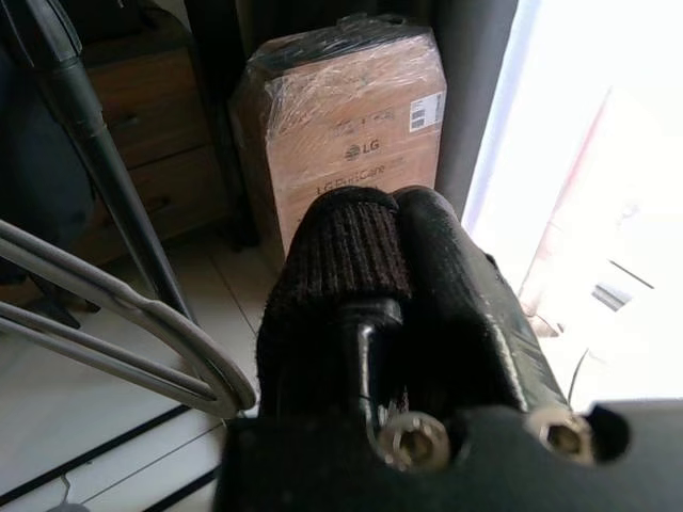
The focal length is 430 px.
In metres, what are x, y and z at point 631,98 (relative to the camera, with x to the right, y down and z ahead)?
(0.502, -0.264, 0.743)

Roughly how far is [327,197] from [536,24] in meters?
0.916

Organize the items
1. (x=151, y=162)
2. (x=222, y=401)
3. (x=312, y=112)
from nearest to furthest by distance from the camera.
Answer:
(x=222, y=401) < (x=312, y=112) < (x=151, y=162)

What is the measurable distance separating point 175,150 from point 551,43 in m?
0.762

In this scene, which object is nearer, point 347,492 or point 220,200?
point 347,492

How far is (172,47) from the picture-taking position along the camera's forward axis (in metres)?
0.790

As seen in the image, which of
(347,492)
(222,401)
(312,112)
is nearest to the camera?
(347,492)

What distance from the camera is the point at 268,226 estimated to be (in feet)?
3.115

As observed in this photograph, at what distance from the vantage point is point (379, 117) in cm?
81.7

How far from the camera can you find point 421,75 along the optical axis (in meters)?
0.814

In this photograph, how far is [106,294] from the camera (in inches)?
7.28

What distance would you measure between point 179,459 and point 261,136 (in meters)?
0.616

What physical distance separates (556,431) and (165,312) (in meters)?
0.166

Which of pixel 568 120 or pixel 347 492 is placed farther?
pixel 568 120

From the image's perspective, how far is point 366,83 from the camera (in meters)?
0.764

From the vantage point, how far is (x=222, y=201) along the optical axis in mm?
1010

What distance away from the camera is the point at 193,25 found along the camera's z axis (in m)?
0.868

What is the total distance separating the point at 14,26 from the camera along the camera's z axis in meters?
0.212

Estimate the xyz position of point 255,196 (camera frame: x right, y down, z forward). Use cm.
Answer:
(-19.2, -11.9, 95.1)

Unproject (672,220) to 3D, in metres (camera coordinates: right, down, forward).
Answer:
(0.637, -0.058, 0.824)

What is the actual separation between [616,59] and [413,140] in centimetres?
37.4

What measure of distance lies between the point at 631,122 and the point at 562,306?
0.423 meters

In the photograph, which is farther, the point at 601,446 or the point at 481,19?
the point at 481,19
